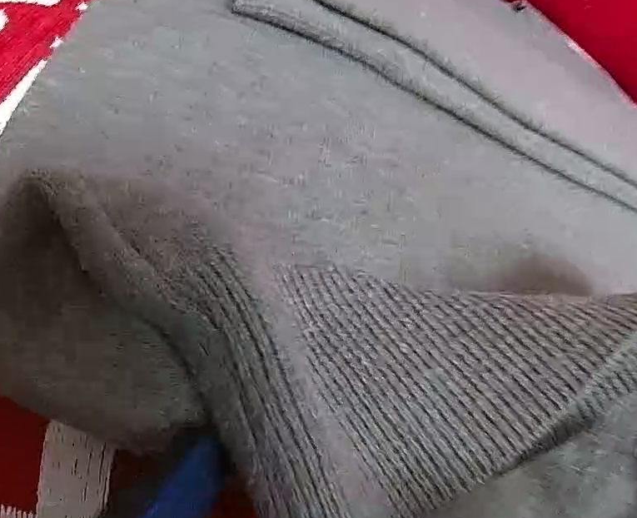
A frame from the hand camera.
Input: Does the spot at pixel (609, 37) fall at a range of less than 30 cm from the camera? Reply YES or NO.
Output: NO
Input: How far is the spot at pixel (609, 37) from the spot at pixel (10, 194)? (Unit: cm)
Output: approximately 52.9 cm
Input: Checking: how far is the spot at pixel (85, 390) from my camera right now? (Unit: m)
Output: approximately 0.110 m
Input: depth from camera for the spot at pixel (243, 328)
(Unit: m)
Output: approximately 0.107 m
